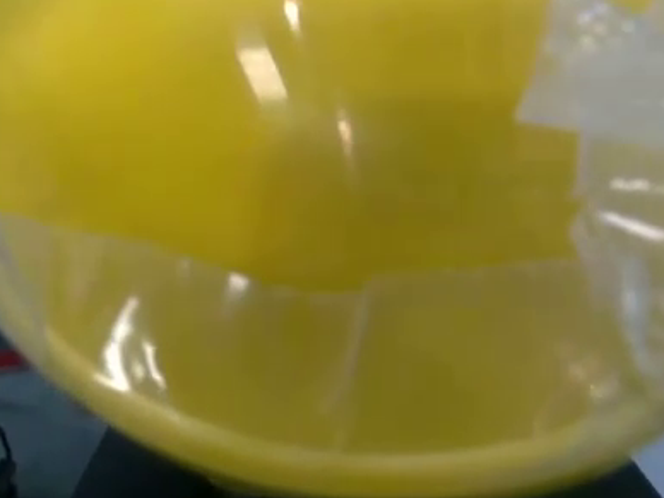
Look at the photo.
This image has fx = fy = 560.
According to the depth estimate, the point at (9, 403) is 38 inches from the camera.
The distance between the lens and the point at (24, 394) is 38 inches.
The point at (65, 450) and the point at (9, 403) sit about 6 inches from each other.
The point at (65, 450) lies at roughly 37 inches from the camera.
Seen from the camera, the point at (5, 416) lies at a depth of 37 inches.
